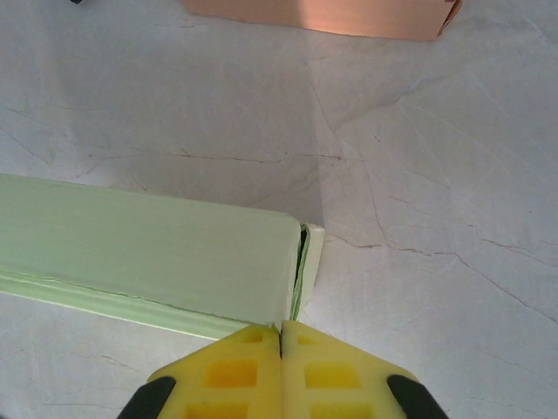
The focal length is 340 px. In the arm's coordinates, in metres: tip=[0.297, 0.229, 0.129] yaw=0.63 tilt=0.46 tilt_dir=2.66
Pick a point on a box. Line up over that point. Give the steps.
Box: pixel (405, 19)
Going straight down, the gripper lands at: (321, 260)
Offset right in the picture ≈ 0.044 m
Offset up in the picture ≈ 0.123 m
Picture right, in the arm's axes = (cos(yaw), sin(yaw)) = (cos(0.63), sin(0.63)) = (0.808, 0.589)
Picture up, in the arm's axes = (-sin(yaw), cos(yaw)) = (-0.589, 0.808)
Move = offset right × picture right + offset up × picture up = 0.044 × (0.808, 0.589) + 0.123 × (-0.589, 0.808) = (-0.037, 0.125) m
Target = tip + move = (0.297, 0.229) + (-0.037, 0.125) = (0.260, 0.354) m
Length of the move = √((-0.037)² + 0.125²) = 0.130 m
Lined up already (within 0.02 m)? 0.130 ≥ 0.02, so no
